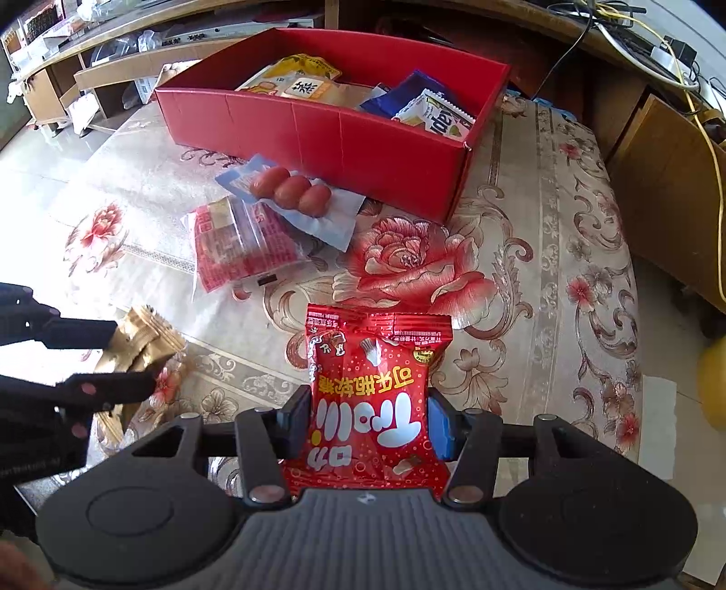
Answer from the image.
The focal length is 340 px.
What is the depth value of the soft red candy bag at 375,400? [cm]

14

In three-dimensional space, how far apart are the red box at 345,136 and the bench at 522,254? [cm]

14

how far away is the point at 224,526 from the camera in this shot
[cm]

4

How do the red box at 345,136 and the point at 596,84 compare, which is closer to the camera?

red box at 345,136

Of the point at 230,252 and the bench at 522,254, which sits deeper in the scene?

bench at 522,254

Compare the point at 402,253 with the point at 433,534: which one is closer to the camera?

point at 433,534

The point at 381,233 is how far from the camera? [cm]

22

